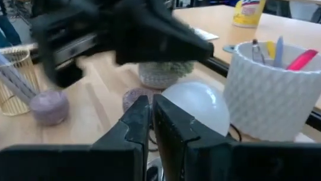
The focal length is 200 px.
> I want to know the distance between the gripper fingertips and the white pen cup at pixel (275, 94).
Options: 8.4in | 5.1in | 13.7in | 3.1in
8.4in
